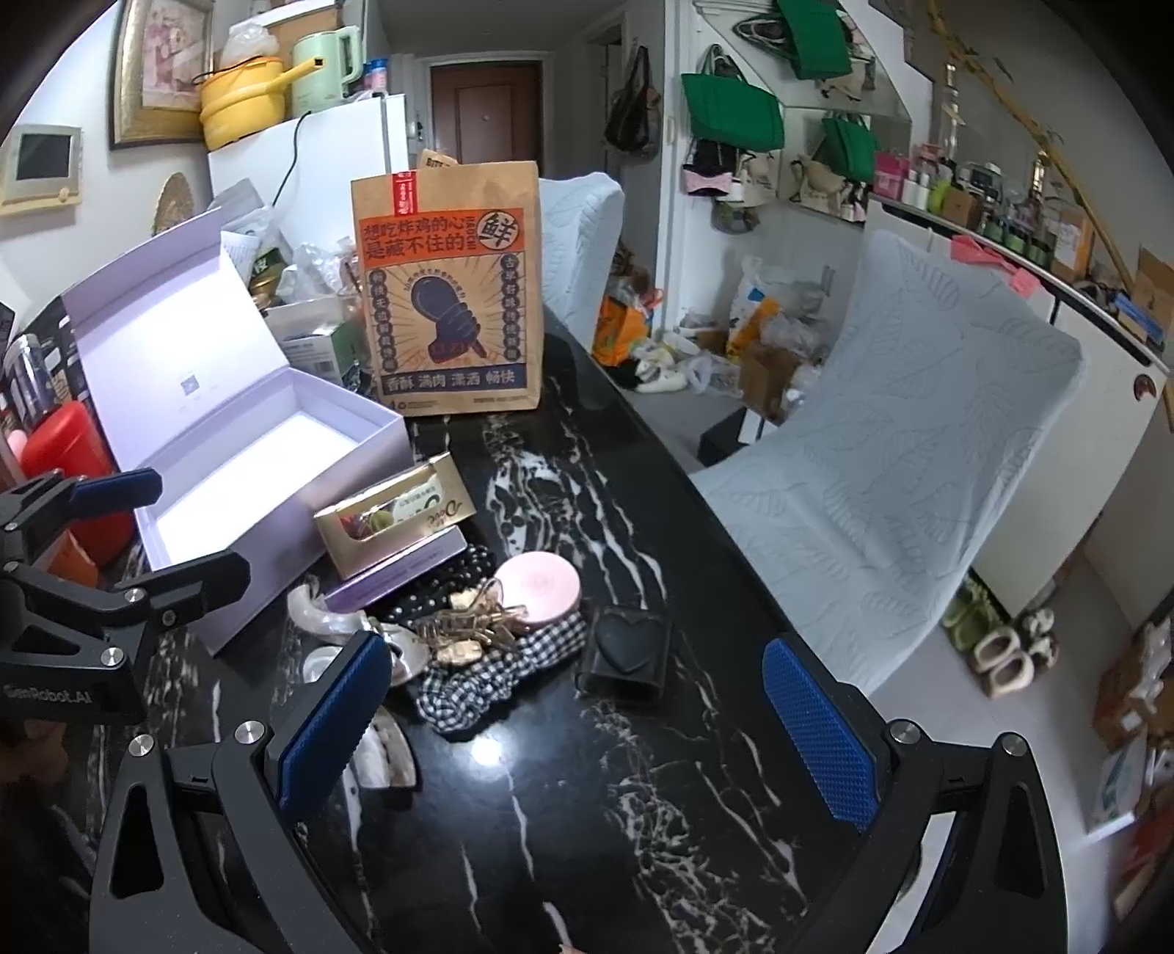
**Could you check which is nearer to the camera, the lilac gift box at pixel x=254, y=445 or the pink round compact at pixel x=536, y=581?
1) the lilac gift box
2) the pink round compact**
2

**Teleop here, how wide is the black heart case so I can set the jaws?
1) 2.7 centimeters
2) 1.8 centimeters
3) 4.2 centimeters**
3

**What is the distance between the camera and the brown paper bag at pixel x=450, y=240?
1) 31.1 centimeters
2) 20.9 centimeters**
1

**Find the depth of the black heart case.
1) 65.2 centimeters
2) 20.8 centimeters
3) 36.8 centimeters**
2

